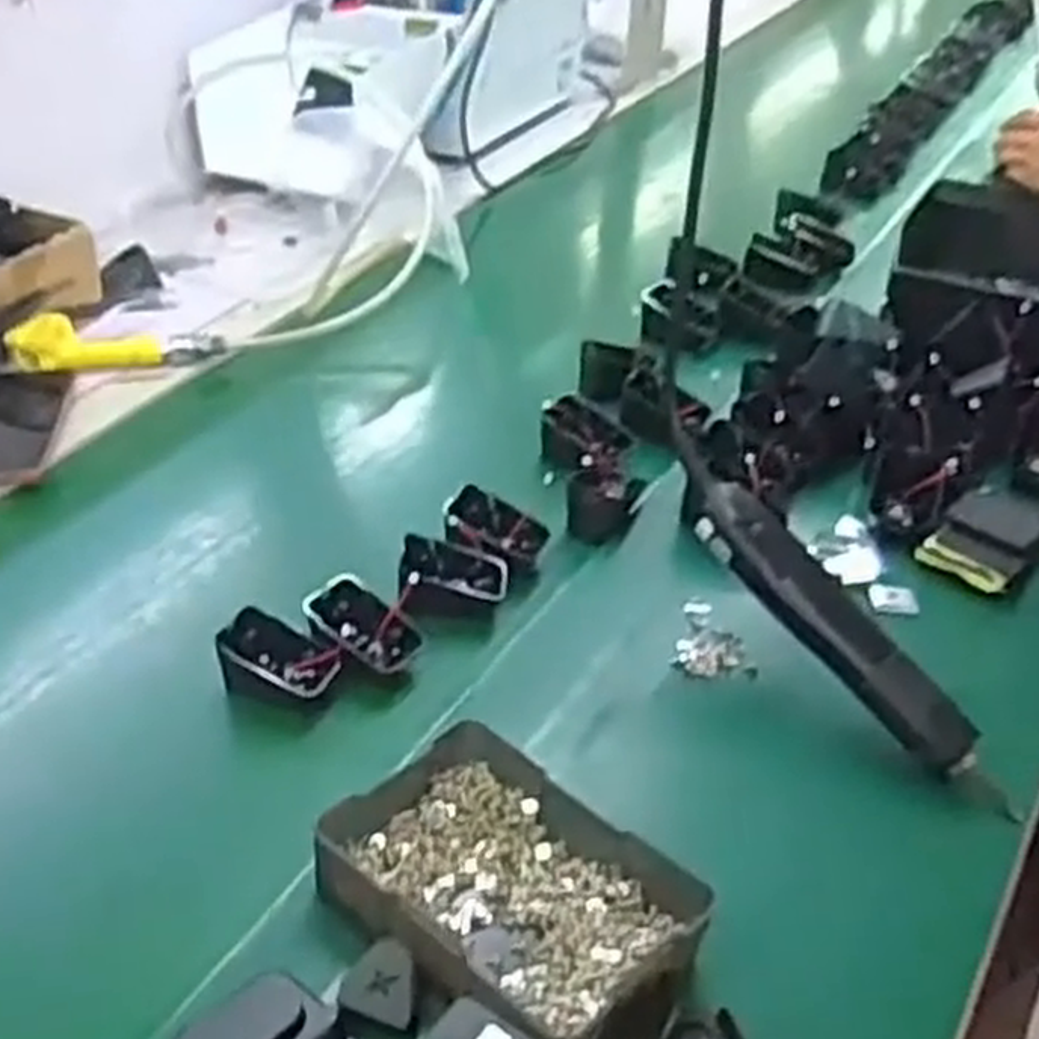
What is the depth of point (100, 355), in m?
1.00
